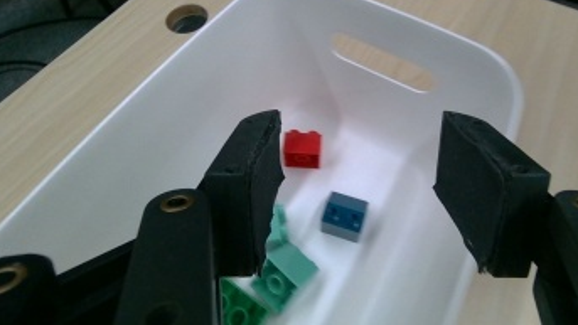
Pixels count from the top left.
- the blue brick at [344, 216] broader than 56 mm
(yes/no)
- No
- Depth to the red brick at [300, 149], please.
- Approximately 313 mm
